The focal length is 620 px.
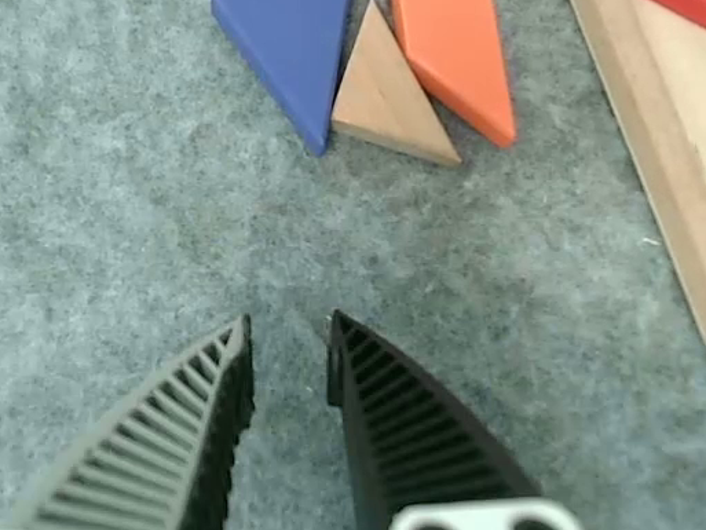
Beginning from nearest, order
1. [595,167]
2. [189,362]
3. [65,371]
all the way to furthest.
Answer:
[189,362], [65,371], [595,167]

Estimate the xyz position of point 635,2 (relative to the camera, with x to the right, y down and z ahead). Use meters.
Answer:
(0.076, -0.071, 0.173)

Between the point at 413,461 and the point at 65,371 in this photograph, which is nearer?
the point at 413,461

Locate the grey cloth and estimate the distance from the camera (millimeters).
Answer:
(47, 201), 152 millimeters

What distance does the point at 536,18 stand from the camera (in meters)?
0.174

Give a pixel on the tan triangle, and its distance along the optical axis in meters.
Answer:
(383,99), 0.151 meters

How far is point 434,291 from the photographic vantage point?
6.09 inches

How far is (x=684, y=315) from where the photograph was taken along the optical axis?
0.522 ft

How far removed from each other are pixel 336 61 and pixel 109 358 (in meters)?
0.091

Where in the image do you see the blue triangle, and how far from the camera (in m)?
(295, 22), 0.156 m

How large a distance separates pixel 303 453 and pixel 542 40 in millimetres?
126

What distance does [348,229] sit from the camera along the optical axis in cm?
15.6

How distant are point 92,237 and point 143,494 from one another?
0.284 feet

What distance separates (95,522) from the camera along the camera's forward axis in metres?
0.077

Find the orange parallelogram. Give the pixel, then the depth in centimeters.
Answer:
[447,30], 15.8 centimeters

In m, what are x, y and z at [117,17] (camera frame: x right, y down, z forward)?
(-0.063, -0.066, 0.163)

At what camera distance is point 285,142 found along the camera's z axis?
16.0cm

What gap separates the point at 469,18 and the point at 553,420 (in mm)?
101

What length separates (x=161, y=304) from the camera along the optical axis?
5.86 inches

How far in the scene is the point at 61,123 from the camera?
15.6cm
